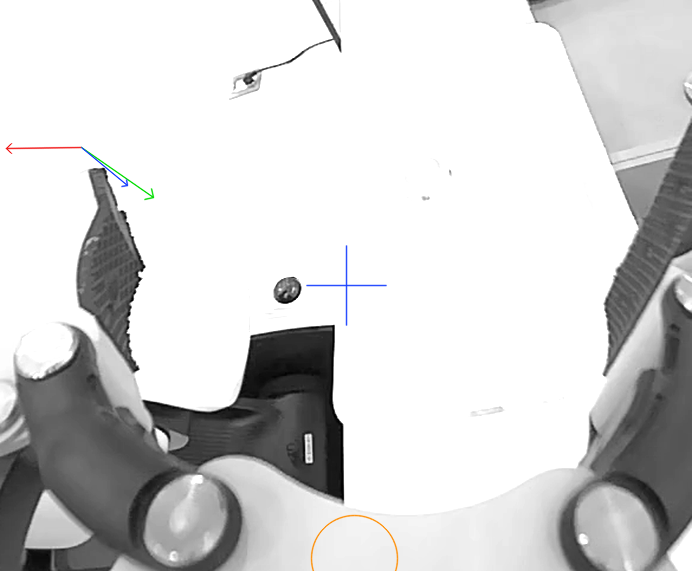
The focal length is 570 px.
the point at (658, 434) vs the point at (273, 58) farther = the point at (273, 58)
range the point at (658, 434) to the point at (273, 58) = 2131 millimeters
